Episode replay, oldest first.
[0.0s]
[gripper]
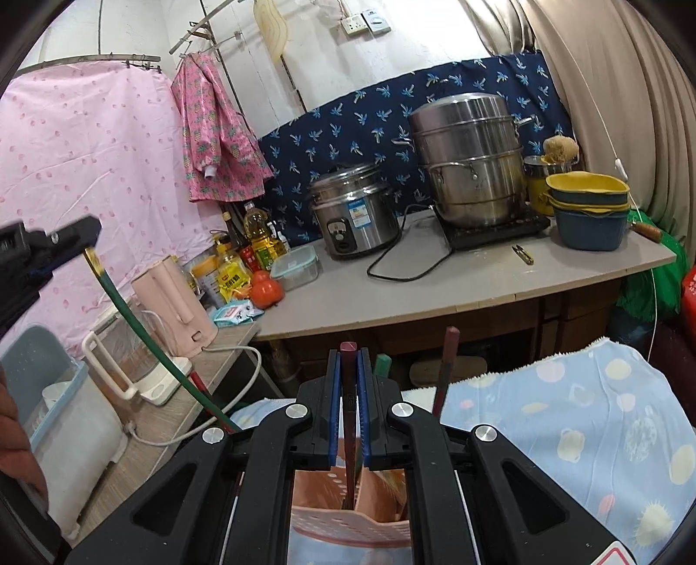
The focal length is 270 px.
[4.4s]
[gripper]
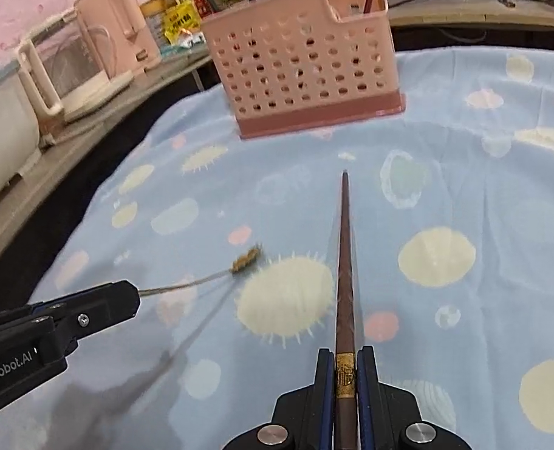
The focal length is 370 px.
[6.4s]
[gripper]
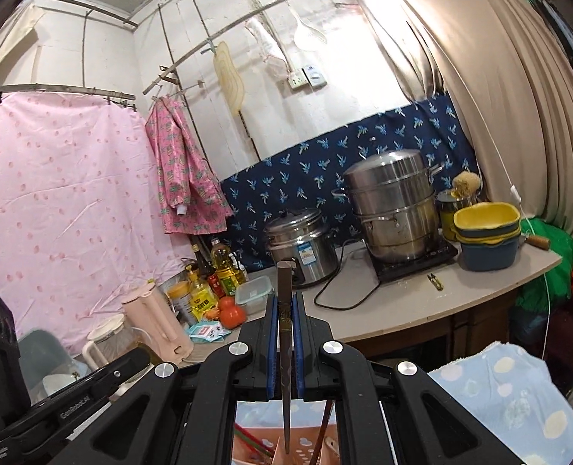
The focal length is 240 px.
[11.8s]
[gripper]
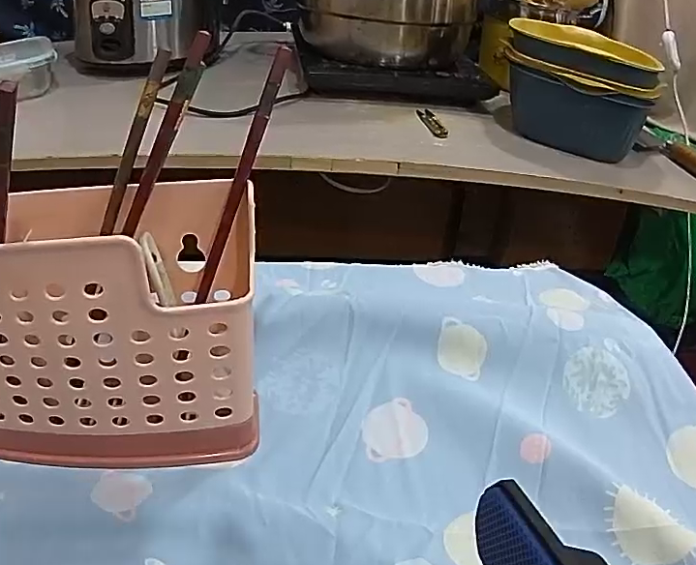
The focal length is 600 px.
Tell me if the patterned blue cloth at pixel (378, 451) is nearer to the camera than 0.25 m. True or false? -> false
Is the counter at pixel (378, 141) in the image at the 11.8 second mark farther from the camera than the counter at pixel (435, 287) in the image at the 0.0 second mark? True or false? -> true
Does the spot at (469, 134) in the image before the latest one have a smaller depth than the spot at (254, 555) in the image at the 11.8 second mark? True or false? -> false
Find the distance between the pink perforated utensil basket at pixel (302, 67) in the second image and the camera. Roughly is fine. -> 0.35 m
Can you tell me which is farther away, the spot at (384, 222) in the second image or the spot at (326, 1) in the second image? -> the spot at (326, 1) in the second image
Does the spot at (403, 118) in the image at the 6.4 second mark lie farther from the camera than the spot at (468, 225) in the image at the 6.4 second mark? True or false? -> true
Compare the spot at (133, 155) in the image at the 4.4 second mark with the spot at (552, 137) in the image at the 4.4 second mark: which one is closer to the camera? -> the spot at (552, 137) in the image at the 4.4 second mark
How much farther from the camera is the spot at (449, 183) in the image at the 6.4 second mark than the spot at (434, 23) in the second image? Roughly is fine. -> 0.22 m
